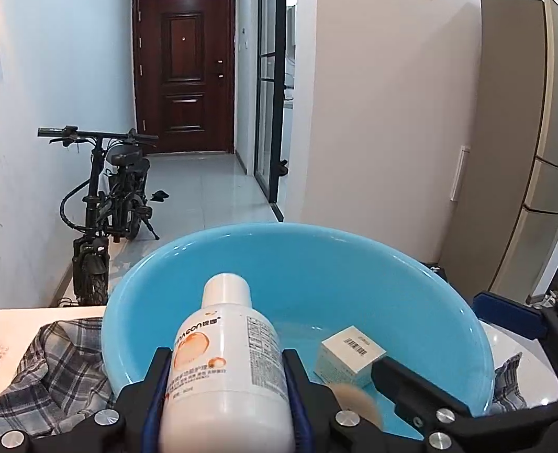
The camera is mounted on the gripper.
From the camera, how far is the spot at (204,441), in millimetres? 64 millimetres
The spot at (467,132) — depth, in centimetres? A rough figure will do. 152 centimetres
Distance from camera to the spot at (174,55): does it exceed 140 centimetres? yes
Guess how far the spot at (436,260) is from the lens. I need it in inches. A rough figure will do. 74 inches
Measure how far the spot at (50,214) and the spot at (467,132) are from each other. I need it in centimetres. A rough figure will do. 221 centimetres
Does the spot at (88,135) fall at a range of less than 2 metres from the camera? yes
